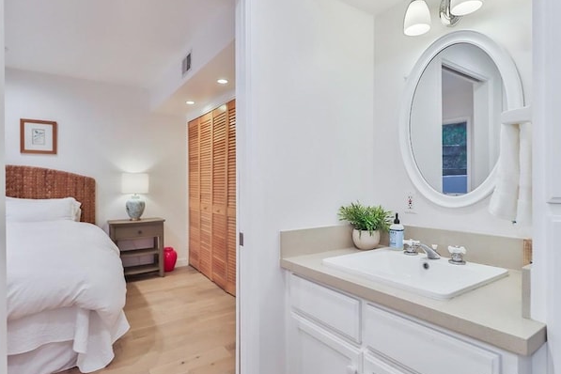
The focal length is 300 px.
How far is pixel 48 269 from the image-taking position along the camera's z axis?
190cm

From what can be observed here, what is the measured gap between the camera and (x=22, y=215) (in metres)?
3.12

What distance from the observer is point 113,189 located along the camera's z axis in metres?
4.02

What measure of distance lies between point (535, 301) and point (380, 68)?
60.5 inches

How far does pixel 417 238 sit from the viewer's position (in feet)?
5.57

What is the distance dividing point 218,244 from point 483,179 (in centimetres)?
283

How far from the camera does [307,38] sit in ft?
5.40

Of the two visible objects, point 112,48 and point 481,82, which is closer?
point 481,82

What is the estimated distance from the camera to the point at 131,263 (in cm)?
409

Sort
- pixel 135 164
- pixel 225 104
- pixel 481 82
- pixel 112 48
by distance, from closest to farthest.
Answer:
1. pixel 481 82
2. pixel 112 48
3. pixel 225 104
4. pixel 135 164

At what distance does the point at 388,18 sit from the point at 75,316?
9.12ft

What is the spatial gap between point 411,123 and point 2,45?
1.83 meters

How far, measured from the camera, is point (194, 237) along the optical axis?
172 inches

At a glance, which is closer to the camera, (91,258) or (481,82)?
(481,82)

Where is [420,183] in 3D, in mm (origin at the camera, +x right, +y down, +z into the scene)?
(798, -18, 1716)

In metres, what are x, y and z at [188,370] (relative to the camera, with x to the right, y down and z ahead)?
(-0.60, 1.20, 1.97)

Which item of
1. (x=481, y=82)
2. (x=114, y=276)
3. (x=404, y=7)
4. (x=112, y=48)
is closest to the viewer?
(x=481, y=82)

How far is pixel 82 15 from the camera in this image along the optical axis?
2302mm

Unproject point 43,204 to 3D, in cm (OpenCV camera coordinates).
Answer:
(-258, 19, 331)

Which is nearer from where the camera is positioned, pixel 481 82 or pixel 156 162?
pixel 481 82

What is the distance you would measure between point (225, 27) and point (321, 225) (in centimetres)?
164

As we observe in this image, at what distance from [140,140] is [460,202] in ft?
13.0

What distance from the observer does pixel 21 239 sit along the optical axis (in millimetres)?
2373
